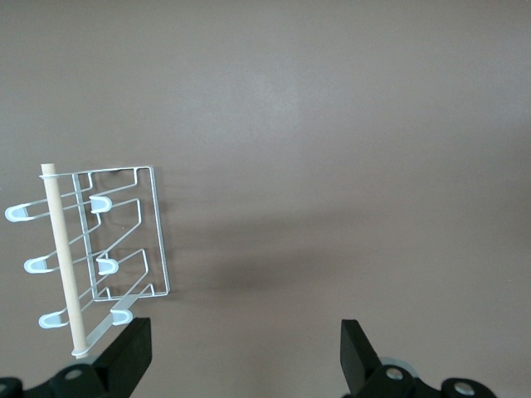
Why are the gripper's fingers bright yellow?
They aren't yellow; the fingers are black.
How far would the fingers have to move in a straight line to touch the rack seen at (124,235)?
roughly 17.6 inches
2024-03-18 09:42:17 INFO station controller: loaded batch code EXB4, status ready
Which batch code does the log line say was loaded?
The log line says batch code EXB4 was loaded.
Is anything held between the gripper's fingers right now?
No, nothing between them
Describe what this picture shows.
A white wire rack with rounded white tips and a pale rod running along it sits against a plain grey surface, with two black gripper fingers at the bottom edge.
